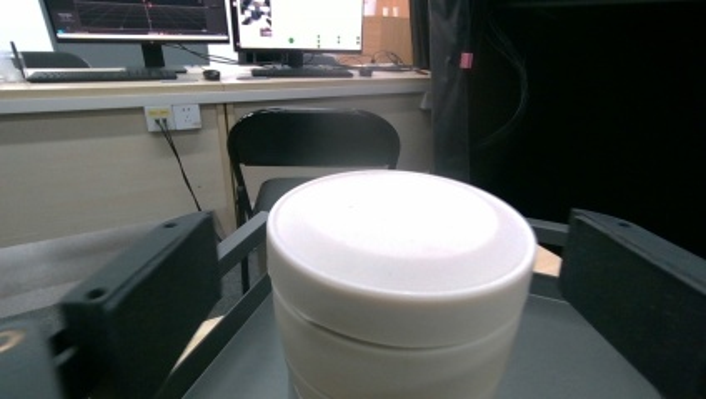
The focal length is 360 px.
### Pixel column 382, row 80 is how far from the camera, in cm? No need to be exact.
around 165 centimeters

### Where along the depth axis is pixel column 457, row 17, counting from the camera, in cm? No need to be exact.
around 137 centimeters

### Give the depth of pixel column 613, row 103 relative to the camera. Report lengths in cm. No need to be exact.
around 111 centimeters

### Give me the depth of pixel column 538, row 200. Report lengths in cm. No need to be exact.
around 140 centimeters

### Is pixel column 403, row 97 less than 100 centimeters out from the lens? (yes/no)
no

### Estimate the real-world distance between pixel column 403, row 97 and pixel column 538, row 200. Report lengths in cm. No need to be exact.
around 77 centimeters

